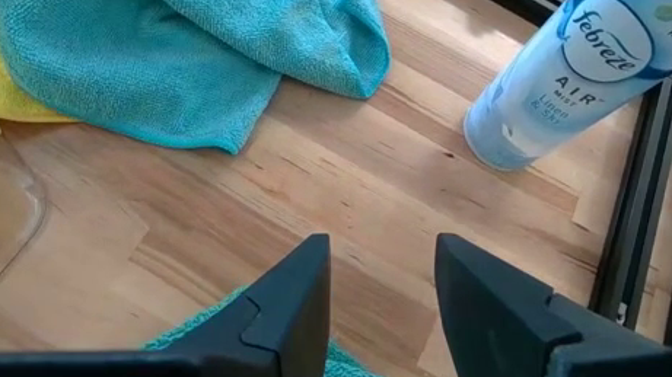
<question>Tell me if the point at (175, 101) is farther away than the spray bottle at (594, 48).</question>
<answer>Yes</answer>
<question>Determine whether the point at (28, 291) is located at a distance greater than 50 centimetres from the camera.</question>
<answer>No</answer>
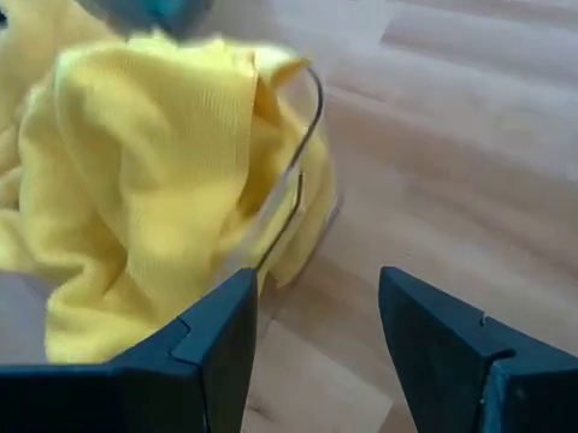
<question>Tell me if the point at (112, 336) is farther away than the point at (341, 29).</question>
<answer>No</answer>
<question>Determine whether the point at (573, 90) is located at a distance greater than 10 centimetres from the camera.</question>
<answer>Yes</answer>
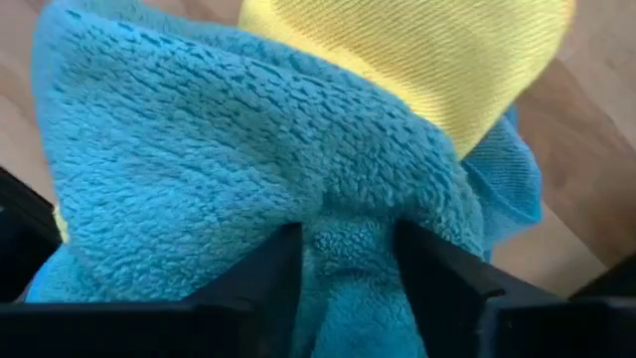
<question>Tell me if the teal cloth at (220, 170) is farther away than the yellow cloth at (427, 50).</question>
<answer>No</answer>
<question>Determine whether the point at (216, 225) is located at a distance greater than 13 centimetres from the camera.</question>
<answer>No</answer>
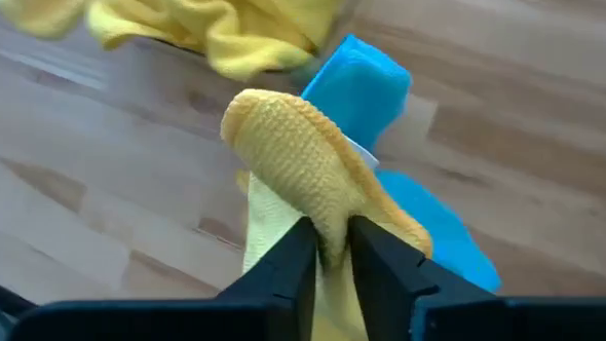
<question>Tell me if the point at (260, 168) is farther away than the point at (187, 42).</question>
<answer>No</answer>
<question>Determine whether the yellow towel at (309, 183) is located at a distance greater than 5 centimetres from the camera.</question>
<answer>Yes</answer>
